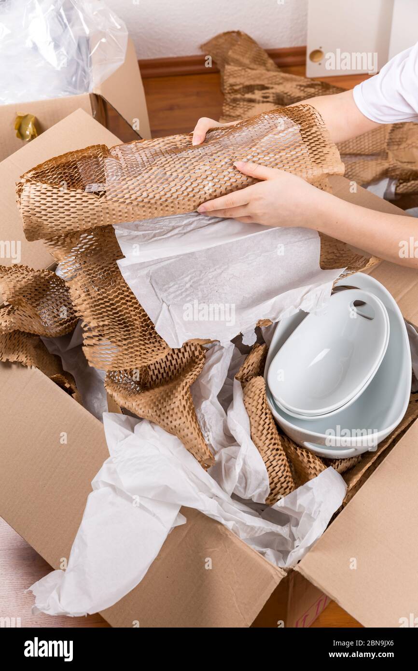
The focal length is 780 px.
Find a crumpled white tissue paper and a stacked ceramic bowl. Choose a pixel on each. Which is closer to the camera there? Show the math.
Crumpled white tissue paper: pixel (156, 510), depth ≈ 88.0 cm
Stacked ceramic bowl: pixel (341, 371), depth ≈ 101.7 cm
Comparison: 88.0 < 101.7
Closer to the camera: crumpled white tissue paper
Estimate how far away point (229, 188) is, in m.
0.849
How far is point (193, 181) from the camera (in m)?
0.840
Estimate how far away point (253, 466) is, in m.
0.933
